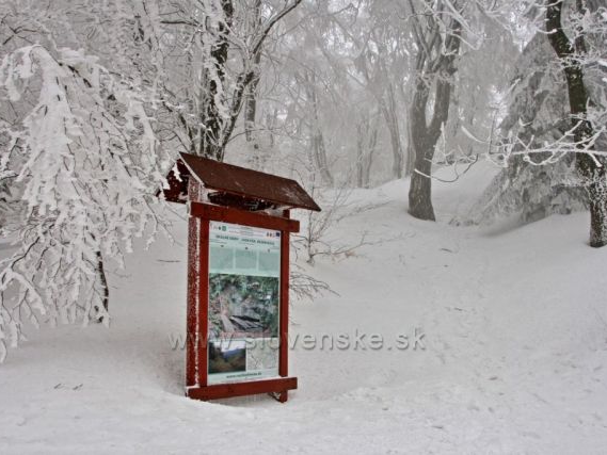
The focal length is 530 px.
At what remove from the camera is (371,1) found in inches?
589

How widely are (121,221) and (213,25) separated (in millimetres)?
2355

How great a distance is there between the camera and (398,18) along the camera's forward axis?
49.5ft

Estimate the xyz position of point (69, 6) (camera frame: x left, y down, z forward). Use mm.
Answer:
(2728, -2577, 6121)

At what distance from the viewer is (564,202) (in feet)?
37.8

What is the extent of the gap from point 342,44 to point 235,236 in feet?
31.7

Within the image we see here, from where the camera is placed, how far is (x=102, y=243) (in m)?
4.55

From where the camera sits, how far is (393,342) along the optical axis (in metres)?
7.55

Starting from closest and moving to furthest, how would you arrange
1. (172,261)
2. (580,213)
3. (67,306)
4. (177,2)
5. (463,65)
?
(67,306) < (177,2) < (172,261) < (580,213) < (463,65)

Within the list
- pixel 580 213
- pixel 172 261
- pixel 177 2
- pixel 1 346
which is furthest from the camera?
pixel 580 213

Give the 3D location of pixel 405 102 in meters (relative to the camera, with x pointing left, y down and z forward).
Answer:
(-4.34, -5.29, 22.42)

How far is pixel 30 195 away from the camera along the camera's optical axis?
3703mm

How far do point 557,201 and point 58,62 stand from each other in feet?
35.2

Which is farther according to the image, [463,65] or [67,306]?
[463,65]

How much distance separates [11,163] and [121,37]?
1.83 m

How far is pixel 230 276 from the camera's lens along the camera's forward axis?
5147mm

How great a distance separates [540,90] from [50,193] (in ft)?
34.3

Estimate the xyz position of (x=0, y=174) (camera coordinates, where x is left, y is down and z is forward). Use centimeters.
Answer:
(236, -42, 408)

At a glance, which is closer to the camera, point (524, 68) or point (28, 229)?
point (28, 229)

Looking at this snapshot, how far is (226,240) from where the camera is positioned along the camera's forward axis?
511 cm

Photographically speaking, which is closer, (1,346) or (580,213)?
(1,346)

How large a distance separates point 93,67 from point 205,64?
1.69 meters

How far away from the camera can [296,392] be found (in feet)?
19.2
